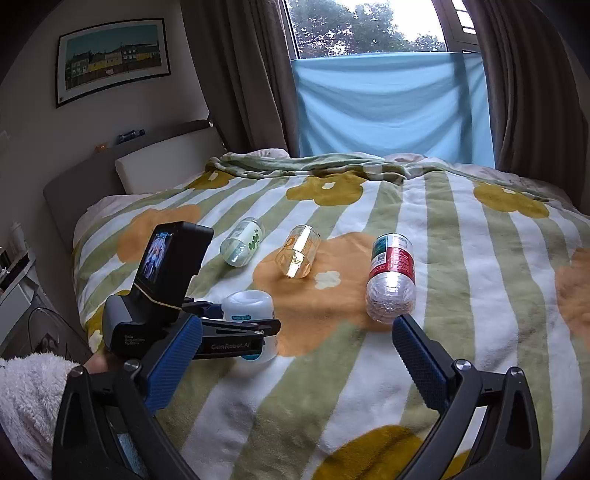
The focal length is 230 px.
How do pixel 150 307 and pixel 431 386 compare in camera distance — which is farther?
pixel 150 307

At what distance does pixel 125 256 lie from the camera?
519mm

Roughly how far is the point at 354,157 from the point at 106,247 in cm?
89.5

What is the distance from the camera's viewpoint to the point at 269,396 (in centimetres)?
20.7

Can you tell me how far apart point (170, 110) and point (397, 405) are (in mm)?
1567

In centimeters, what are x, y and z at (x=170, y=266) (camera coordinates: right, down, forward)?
(-8.7, 0.9, 14.2)

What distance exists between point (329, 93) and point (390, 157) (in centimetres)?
52.6

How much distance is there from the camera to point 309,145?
1240mm

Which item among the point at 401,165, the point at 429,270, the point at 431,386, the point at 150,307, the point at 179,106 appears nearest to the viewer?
the point at 431,386

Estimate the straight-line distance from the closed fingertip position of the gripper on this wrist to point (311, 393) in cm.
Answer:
13.1

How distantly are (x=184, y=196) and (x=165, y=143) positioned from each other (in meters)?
0.452

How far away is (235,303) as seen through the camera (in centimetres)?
24.2

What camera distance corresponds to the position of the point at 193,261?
15.6 centimetres

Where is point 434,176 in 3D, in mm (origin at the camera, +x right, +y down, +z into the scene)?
(410, -226, 549)

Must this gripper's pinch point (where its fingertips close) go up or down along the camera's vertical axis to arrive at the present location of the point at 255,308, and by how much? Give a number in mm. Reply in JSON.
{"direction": "down", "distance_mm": 22}

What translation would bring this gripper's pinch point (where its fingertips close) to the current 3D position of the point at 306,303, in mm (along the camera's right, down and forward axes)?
(15, 35, 191)

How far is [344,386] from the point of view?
0.201m

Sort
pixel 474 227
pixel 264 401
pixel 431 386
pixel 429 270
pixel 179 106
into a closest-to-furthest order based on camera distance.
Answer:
pixel 431 386 → pixel 264 401 → pixel 429 270 → pixel 474 227 → pixel 179 106

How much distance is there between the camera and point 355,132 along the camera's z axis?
1069 millimetres

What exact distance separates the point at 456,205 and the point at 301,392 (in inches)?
19.52

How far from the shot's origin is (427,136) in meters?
0.893

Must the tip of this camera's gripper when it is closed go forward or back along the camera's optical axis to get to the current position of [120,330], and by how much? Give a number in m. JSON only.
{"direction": "back", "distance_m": 0.021}

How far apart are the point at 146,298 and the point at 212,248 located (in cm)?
39.3

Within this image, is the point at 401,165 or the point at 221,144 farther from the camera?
the point at 221,144

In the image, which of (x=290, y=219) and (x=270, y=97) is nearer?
(x=290, y=219)

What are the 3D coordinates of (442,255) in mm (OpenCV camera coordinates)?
(261, 3, 343)

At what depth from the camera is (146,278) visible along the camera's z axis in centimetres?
14.5
